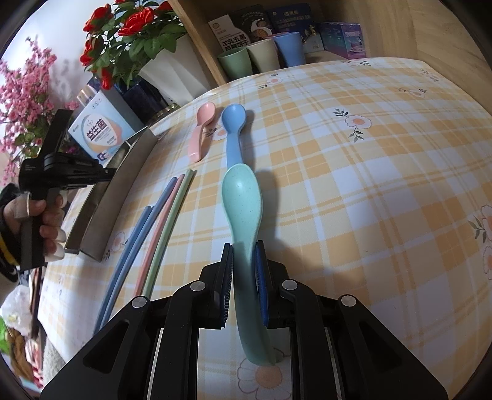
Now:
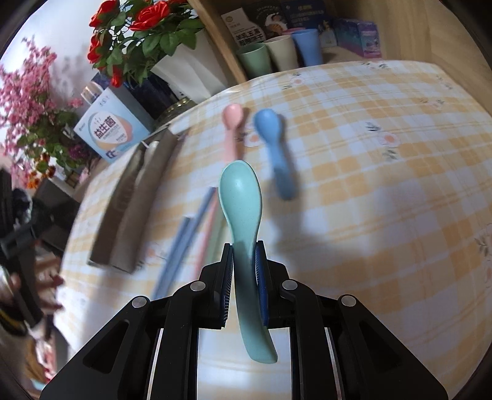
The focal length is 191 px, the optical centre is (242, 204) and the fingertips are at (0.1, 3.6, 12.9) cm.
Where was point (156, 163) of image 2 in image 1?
[133, 159]
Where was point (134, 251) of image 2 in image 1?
[104, 240]
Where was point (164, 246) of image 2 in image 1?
[128, 234]
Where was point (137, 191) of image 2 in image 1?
[112, 185]
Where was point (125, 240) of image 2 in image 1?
[96, 231]
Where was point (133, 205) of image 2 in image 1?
[107, 197]
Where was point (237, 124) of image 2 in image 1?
[208, 120]
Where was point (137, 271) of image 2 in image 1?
[105, 259]
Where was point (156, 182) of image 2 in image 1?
[131, 177]
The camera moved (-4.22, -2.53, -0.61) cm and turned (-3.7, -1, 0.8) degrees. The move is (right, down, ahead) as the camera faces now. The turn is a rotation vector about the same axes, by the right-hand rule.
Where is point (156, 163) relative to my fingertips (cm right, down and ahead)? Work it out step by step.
Same point in image 1: (133, 159)
Lens distortion: too large to triangulate
Depth ≈ 29.0 cm
Right of the camera ≈ -14.4 cm
Down from the camera ≈ -6.9 cm
Offset = (right, down, depth) − fingertips = (-14.4, -6.9, 29.0) − (0.1, 3.6, 12.9) = (-14.5, -10.5, 16.1) cm
Is that point where the fingertips would close? no
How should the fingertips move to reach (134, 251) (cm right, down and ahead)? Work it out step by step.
Same point in image 1: (104, 240)
Lens distortion: too large to triangulate
Depth ≈ 22.5 cm
Right of the camera ≈ -14.9 cm
Down from the camera ≈ 6.4 cm
Offset = (right, down, depth) − fingertips = (-14.9, 6.4, 22.5) − (0.1, 3.6, 12.9) = (-15.0, 2.8, 9.6) cm
Is that point where the fingertips would close? no
